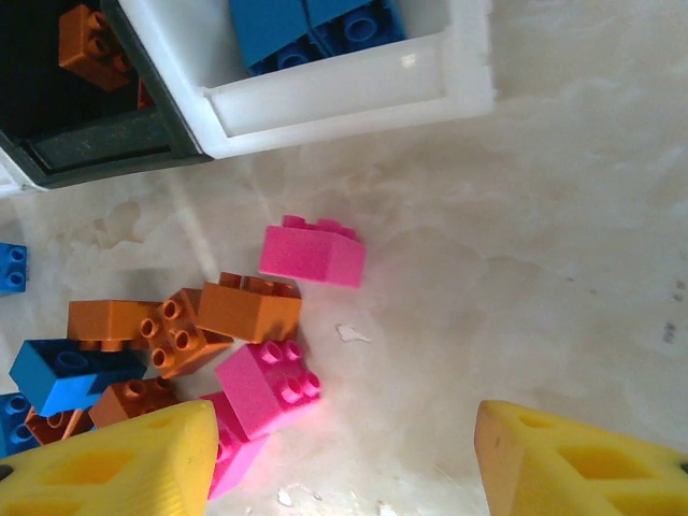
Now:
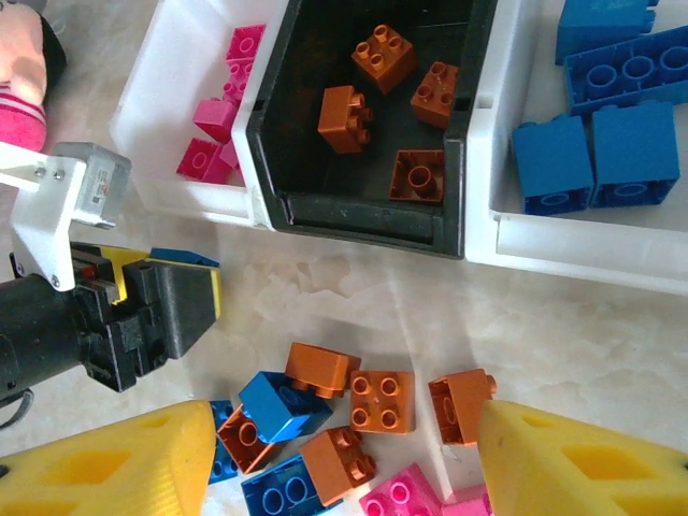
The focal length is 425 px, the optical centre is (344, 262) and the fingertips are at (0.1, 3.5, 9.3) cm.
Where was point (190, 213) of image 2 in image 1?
out of view
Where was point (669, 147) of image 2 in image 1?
out of view
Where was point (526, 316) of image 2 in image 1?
[304, 206]
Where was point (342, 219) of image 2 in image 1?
[91, 153]
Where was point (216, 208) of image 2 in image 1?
out of view
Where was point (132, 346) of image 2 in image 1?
out of view
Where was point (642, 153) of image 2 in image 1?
out of view
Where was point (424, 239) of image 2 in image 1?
[165, 147]
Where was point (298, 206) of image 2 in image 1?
[45, 151]
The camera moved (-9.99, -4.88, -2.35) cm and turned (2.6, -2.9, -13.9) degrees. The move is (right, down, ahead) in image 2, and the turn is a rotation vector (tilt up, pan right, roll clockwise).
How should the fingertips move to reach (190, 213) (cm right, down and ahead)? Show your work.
Same point in image 1: out of view, so can't triangulate
Estimated depth ≈ 30.0 cm
Right of the camera = (x - centre x) · depth / focal length = (190 - 344) · 30.0 / 425 = -10.9 cm
Down from the camera = (y - centre y) · depth / focal length = (213 - 262) · 30.0 / 425 = -3.5 cm
Offset = (right, down, depth) - fingertips = (-10.9, -3.5, 30.0) - (0.1, 3.5, 9.3) = (-11.0, -7.0, 20.7) cm
Between the fingers? no
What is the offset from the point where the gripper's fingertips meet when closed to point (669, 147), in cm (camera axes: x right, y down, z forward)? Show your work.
Same point in image 1: out of view, so can't triangulate
Estimated depth ≈ 18.7 cm
Right of the camera ≈ 14.5 cm
Down from the camera ≈ -5.1 cm
Offset = (right, down, depth) - fingertips = (14.5, -5.1, 18.7) - (0.1, 3.5, 9.3) = (14.4, -8.6, 9.4) cm
Between the fingers? no
